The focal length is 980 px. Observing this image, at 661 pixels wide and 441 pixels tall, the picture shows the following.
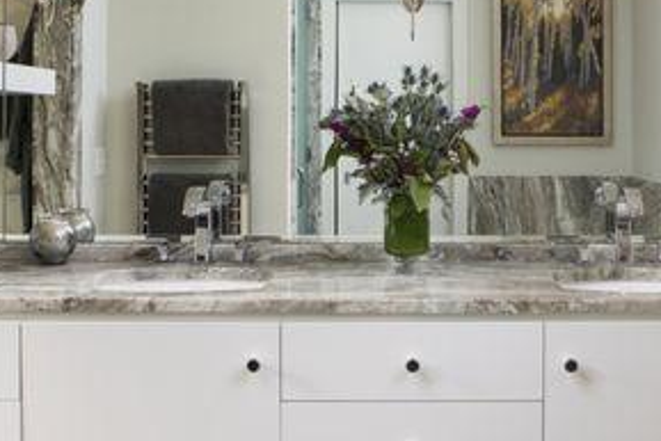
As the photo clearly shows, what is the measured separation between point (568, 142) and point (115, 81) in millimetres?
1236

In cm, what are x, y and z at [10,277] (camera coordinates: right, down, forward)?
(-77, 13, 248)

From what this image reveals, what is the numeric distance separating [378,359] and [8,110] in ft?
4.27

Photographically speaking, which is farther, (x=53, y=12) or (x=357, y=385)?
(x=53, y=12)

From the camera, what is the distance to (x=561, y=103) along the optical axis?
2.56 metres

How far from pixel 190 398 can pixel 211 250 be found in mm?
613

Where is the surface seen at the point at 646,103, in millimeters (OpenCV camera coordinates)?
(845, -310, 2565)

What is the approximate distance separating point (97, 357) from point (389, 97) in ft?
3.20

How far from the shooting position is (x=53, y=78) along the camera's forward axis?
2721 mm

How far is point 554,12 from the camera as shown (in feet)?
8.42

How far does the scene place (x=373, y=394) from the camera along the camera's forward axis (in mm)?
2117

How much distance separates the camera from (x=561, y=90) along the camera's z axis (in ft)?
8.43

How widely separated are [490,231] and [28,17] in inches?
54.2

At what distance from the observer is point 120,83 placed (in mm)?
2713

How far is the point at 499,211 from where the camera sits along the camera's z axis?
2.63m

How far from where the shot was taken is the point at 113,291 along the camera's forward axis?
222 centimetres

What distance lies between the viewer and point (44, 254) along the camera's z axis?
2667 millimetres

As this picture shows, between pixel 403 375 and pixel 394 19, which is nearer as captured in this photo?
pixel 403 375

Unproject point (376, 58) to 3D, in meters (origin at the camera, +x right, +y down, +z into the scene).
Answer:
(0.12, -0.43, 2.58)

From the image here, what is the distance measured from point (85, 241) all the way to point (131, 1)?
665 mm

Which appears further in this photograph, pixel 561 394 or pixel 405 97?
pixel 405 97
